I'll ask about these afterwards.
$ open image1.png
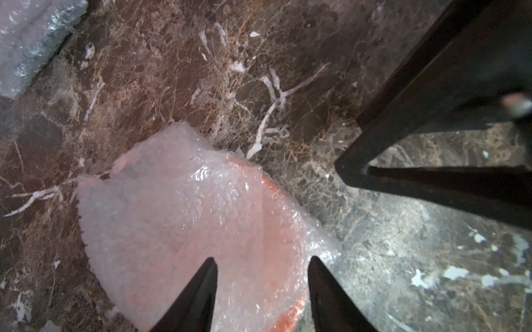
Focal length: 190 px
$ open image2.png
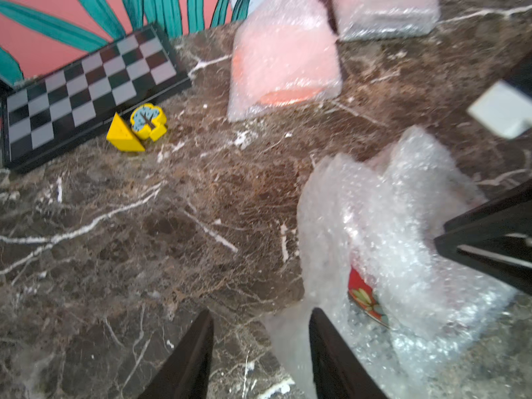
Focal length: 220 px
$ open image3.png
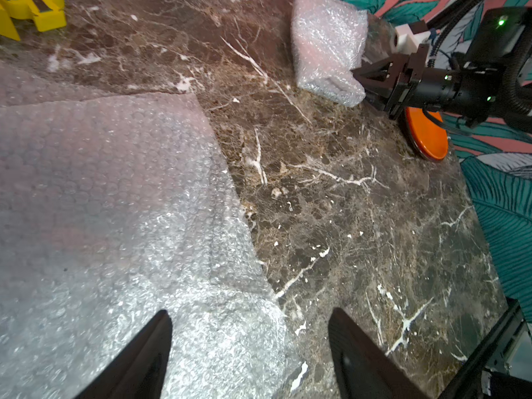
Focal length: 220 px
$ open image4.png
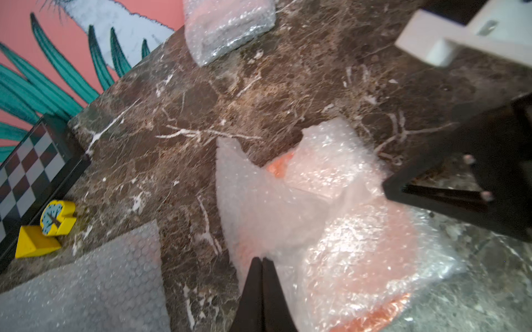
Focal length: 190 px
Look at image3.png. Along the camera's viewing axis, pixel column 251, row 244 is 25.1 cm out.
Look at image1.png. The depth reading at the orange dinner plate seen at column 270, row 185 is 15.0 cm.
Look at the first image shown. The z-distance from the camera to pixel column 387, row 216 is 14.3 cm.
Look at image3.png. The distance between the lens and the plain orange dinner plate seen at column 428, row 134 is 50.5 cm.
